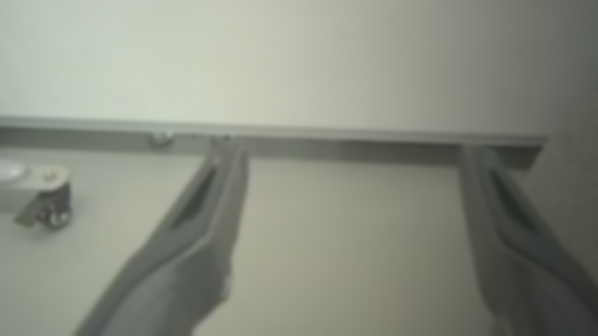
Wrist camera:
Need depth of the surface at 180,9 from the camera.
67.4cm
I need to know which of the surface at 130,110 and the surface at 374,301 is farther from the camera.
the surface at 130,110
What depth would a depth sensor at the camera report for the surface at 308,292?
65.4cm
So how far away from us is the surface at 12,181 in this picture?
73.6cm
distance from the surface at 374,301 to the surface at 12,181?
50.3cm
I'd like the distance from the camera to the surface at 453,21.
62.9cm
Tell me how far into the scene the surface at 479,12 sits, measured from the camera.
61.6cm
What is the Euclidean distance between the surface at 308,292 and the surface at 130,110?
37.9cm
